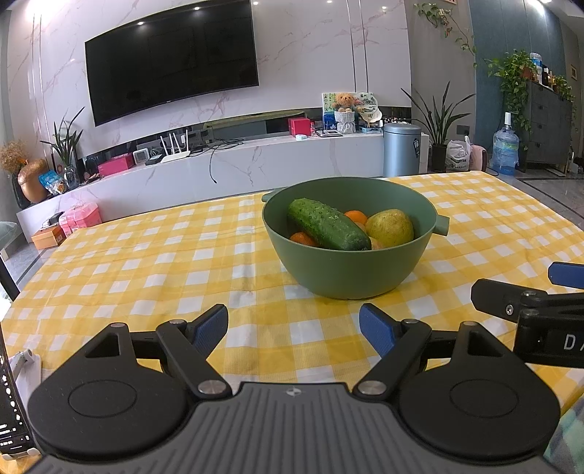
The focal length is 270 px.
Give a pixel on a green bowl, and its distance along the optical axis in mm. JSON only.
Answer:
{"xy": [350, 270], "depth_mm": 230}

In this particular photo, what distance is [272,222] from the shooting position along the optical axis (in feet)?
1.002

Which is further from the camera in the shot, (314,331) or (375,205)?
(375,205)

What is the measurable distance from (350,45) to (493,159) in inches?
63.13

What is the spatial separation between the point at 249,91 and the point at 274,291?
5.698 ft

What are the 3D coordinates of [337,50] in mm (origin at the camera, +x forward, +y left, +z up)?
(1542, -316, 1353)

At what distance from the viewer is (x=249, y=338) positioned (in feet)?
0.788

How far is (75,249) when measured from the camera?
1.419 feet

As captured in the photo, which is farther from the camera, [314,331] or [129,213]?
[129,213]

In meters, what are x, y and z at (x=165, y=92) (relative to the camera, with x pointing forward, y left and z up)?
(1.448, 0.833, 0.995)

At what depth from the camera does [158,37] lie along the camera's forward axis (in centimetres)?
122.9

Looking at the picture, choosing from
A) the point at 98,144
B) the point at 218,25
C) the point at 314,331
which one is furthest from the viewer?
the point at 98,144

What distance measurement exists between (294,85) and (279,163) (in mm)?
587

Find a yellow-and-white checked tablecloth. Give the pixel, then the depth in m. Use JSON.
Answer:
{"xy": [146, 270], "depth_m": 0.352}

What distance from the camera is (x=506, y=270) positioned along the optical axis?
0.273 m

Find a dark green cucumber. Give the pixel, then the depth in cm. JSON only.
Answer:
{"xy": [327, 230], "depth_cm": 24.6}

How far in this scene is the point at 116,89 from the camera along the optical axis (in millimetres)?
1342

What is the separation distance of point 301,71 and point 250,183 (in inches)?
34.36

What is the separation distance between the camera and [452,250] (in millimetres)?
328

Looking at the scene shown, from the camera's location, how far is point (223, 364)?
21.5 cm
